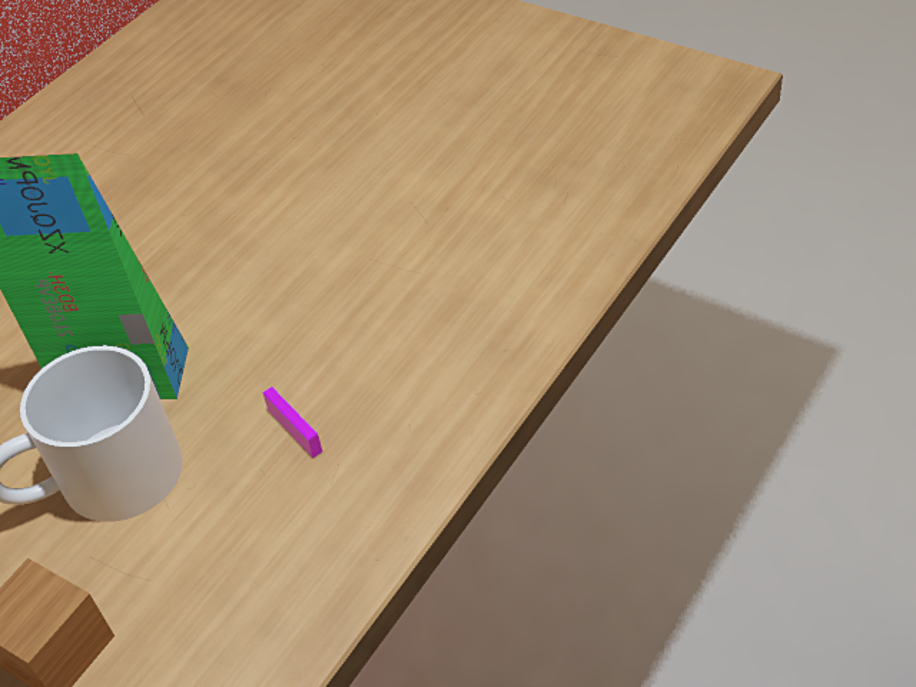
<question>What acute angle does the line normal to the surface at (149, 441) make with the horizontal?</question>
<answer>roughly 0 deg</answer>
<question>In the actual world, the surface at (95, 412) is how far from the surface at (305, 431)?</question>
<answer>roughly 13.9 centimetres</answer>
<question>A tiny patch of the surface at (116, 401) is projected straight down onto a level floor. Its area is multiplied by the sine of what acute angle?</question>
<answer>roughly 0 deg</answer>
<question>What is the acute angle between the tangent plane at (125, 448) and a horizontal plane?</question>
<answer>roughly 90 deg</answer>
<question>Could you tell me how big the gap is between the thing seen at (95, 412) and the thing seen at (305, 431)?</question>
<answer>roughly 6.0 centimetres</answer>
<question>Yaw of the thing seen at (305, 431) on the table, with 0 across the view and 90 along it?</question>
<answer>roughly 51 deg</answer>
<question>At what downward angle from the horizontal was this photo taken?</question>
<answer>roughly 48 deg</answer>
